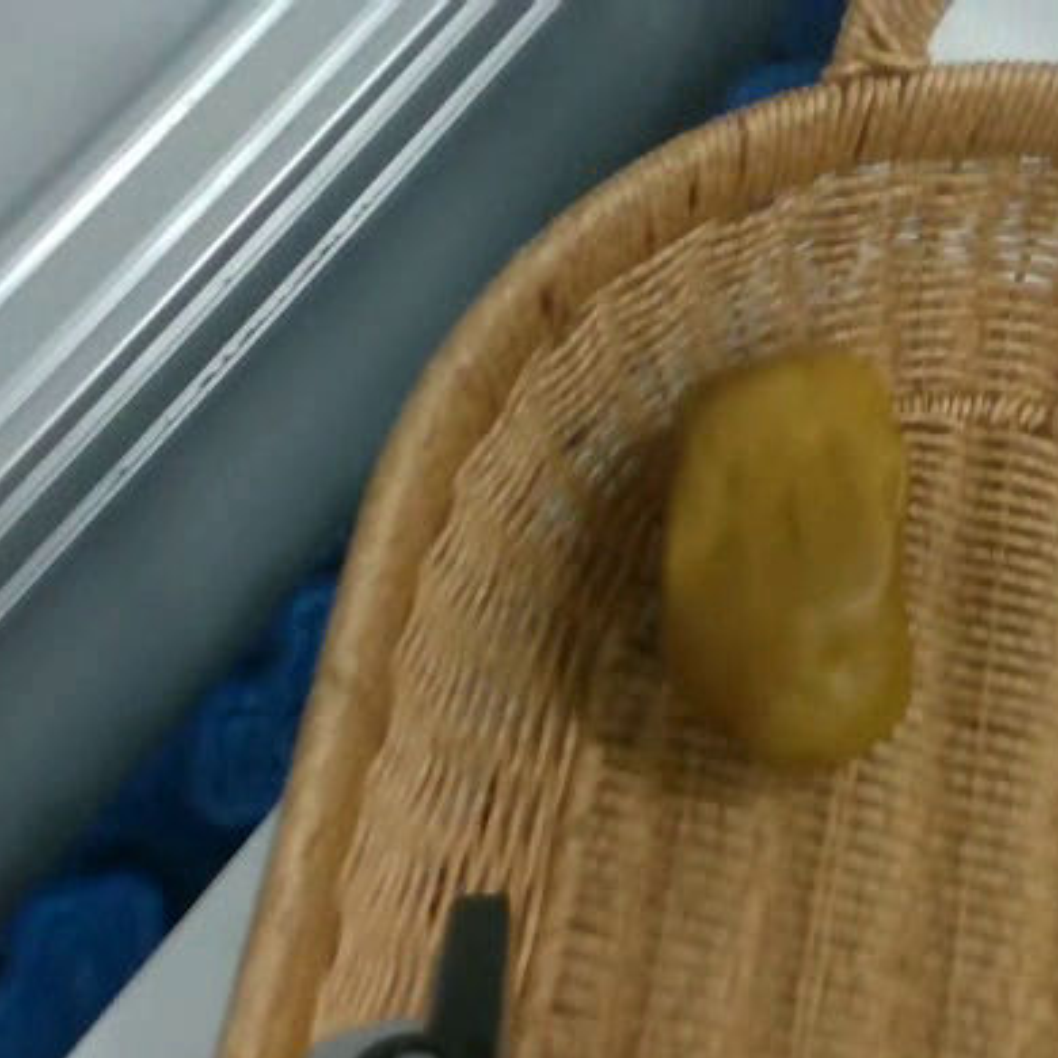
> the smooth yellowish-brown potato @ (x=788, y=557) how wide
roughly 5.0 cm
> How long is the smooth yellowish-brown potato @ (x=788, y=557), as best you can tell?
roughly 9.1 cm
> How far is the smooth yellowish-brown potato @ (x=788, y=557) from me, looking through this camera?
roughly 33.6 cm
